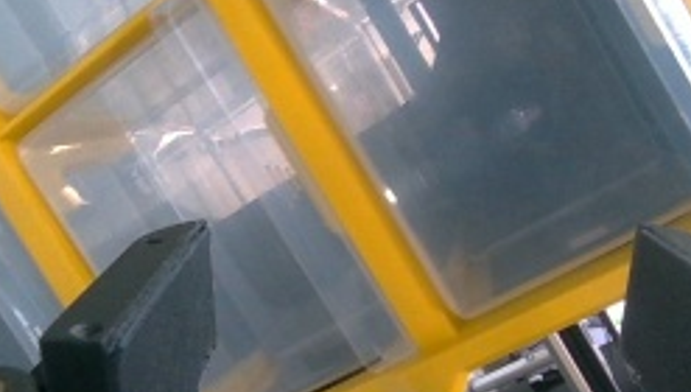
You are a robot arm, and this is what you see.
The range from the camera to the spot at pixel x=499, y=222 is 0.15 metres.
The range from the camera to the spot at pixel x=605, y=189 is 0.14 metres.
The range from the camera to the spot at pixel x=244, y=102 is 0.17 metres.
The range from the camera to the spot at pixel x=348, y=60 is 0.16 metres.
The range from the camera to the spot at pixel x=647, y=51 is 0.13 metres.
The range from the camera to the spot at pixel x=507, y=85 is 0.15 metres.
